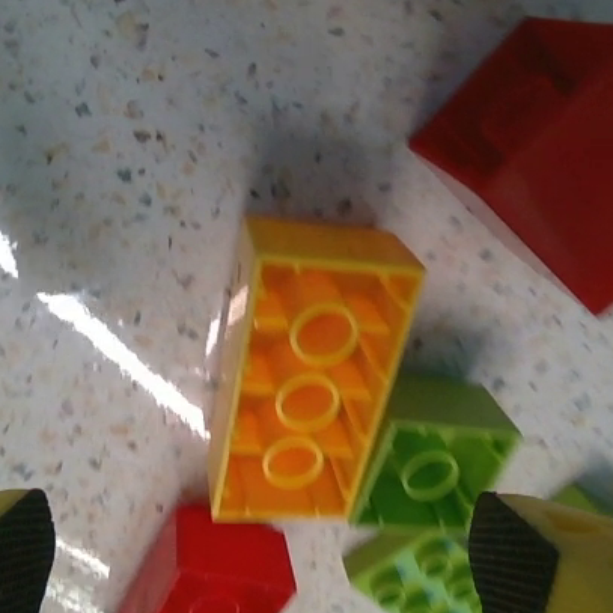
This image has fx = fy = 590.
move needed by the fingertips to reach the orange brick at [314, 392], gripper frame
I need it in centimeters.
1.1 cm right, 0.3 cm up, 3.2 cm forward.
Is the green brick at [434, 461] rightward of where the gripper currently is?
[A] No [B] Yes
[B] Yes
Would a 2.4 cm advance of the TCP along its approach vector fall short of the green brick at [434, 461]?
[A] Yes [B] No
[A] Yes
